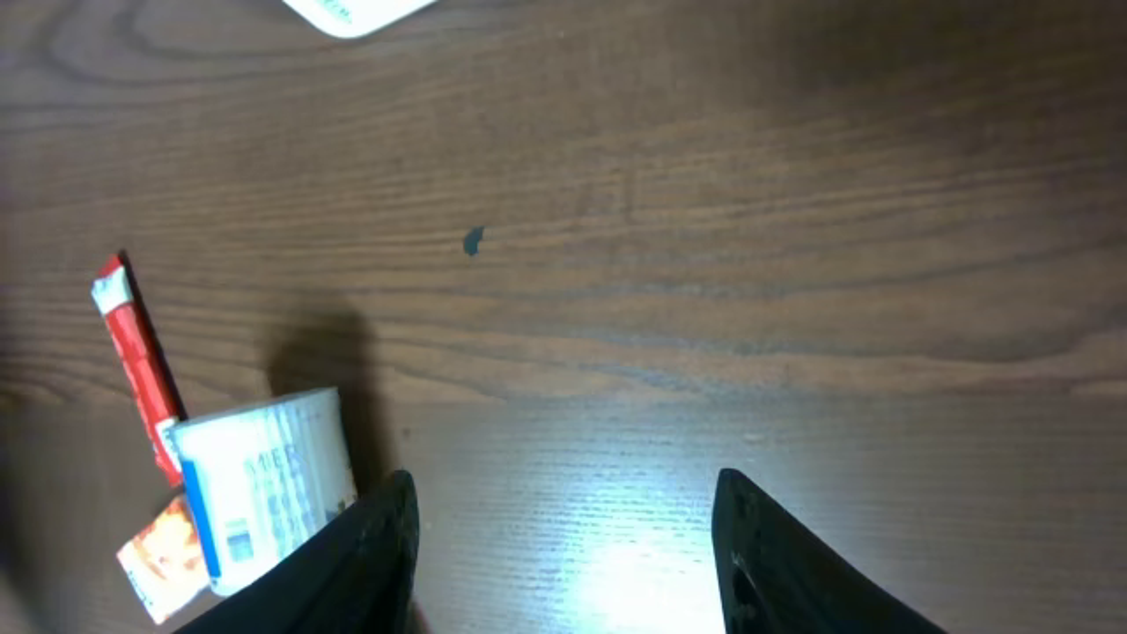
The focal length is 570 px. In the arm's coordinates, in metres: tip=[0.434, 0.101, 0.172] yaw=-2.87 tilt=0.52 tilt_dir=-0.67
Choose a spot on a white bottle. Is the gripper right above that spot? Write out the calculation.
White bottle: pixel (342, 25)
Spot straight below the gripper: (684, 386)
Gap right in the picture ≈ -0.174 m
Gap up in the picture ≈ 0.183 m
Picture right, in the arm's axes = (cos(yaw), sin(yaw)) = (cos(-2.87), sin(-2.87)) = (-0.963, -0.268)
Picture up, in the arm's axes = (-sin(yaw), cos(yaw)) = (0.268, -0.963)
Move = gap right × picture right + gap up × picture up = -0.174 × (-0.963, -0.268) + 0.183 × (0.268, -0.963) = (0.217, -0.130) m
Goal = tip + move = (0.434, 0.101) + (0.217, -0.130) = (0.651, -0.029) m
Length of the move = √(0.217² + (-0.130)²) = 0.253 m
Lined up (within 0.02 m)? 0.253 ≥ 0.02, so no
